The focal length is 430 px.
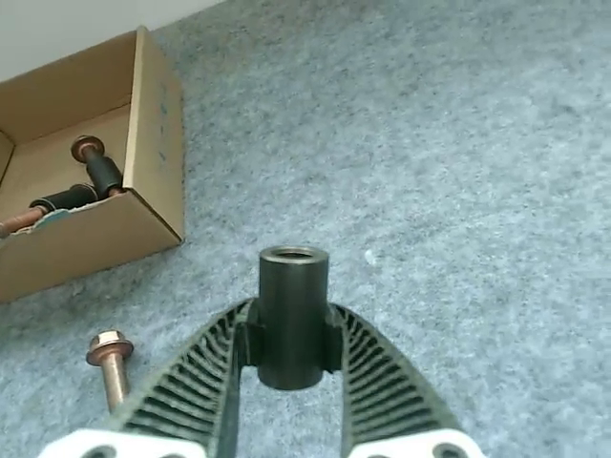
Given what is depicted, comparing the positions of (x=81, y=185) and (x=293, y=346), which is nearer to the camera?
(x=293, y=346)

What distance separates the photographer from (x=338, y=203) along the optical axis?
0.227m

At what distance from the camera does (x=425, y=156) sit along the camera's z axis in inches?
8.99

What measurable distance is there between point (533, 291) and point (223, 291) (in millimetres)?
141

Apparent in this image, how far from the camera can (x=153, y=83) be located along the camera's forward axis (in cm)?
27.1

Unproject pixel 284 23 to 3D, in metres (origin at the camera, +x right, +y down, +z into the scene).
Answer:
(-0.025, -0.163, 0.341)

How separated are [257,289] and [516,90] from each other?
0.574 feet

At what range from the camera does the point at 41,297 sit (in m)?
0.249

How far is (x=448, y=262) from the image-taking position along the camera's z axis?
0.630ft

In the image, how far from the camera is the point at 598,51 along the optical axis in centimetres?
23.2

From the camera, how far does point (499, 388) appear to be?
15.9 cm

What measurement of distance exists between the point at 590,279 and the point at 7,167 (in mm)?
385

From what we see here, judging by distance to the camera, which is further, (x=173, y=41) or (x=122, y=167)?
(x=173, y=41)

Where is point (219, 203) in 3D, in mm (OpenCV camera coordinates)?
(-57, -15, 252)

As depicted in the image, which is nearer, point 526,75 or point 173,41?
point 526,75

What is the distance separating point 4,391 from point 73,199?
0.107 m

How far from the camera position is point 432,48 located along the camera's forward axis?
0.895 feet
